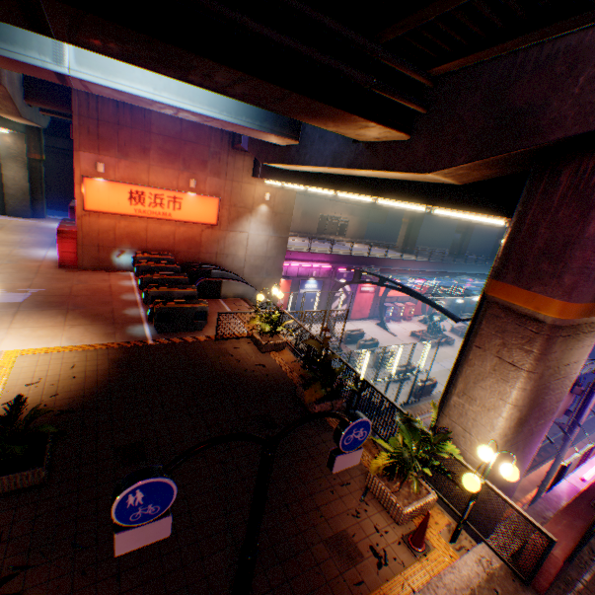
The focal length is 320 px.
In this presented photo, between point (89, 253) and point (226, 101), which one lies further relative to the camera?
point (89, 253)

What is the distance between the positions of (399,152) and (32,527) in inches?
416

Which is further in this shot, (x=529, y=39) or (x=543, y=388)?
(x=543, y=388)

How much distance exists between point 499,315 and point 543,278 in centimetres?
110

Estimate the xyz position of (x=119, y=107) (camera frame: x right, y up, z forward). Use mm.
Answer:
(-8456, 9068, 14963)

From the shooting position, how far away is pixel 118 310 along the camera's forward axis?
13.0 meters

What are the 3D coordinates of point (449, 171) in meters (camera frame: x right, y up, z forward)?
(3.40, 2.83, 7.09)

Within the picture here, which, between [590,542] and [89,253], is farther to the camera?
[89,253]

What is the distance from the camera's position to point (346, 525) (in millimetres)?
6182

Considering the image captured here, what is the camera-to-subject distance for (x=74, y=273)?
15871 millimetres

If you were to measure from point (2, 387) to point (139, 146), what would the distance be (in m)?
12.8

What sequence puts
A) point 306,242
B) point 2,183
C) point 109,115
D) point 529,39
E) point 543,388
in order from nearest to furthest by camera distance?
point 529,39 < point 543,388 < point 109,115 < point 2,183 < point 306,242

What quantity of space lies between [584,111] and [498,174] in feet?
7.17

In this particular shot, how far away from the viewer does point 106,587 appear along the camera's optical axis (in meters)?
4.61

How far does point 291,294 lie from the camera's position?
79.6ft

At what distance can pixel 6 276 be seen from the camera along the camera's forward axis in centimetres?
1404

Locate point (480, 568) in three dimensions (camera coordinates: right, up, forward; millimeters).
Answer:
(3345, -4972, 5816)

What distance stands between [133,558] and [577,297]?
8770 mm

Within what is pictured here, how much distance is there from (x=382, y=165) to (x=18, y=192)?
94.5ft

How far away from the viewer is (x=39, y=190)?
25.0m

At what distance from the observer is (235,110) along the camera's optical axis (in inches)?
415

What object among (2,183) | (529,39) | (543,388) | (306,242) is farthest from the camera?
(306,242)

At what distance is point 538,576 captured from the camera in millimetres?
5724
